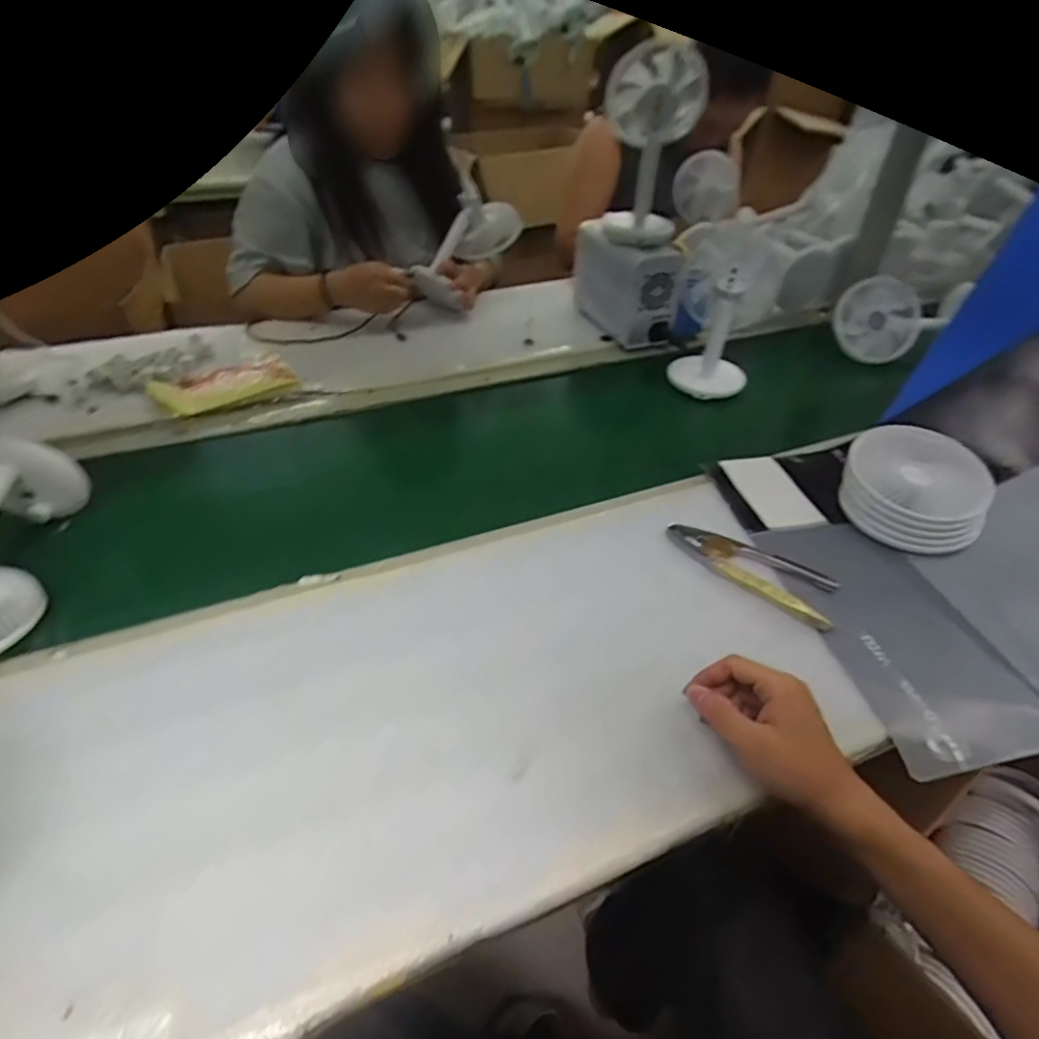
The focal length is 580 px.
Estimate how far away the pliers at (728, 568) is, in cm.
57.6
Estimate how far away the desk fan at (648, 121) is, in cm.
84.3
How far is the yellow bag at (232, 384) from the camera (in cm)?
82.4
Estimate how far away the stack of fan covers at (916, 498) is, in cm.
60.9
